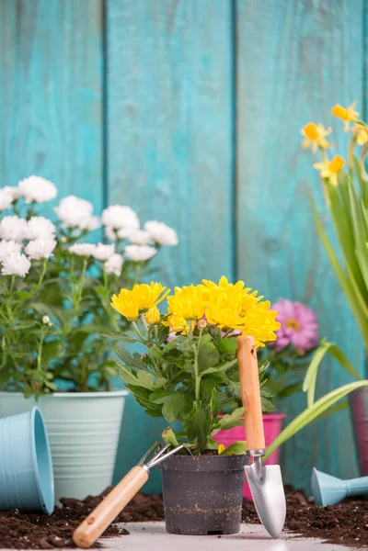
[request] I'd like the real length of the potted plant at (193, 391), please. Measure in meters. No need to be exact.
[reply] 0.3
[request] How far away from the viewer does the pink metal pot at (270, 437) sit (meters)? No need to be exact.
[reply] 1.8
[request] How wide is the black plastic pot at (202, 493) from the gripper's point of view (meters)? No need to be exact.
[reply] 0.1
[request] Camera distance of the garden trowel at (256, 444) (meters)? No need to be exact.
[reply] 1.4
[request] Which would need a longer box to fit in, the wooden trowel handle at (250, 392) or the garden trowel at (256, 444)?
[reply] garden trowel
